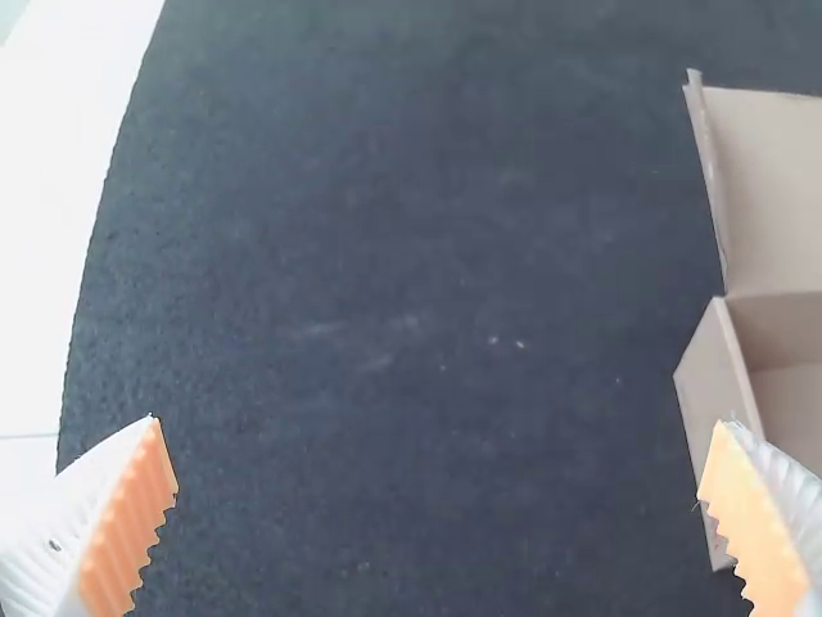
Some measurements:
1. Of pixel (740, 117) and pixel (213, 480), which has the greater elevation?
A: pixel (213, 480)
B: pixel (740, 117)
B: pixel (740, 117)
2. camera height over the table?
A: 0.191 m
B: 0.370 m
B: 0.370 m
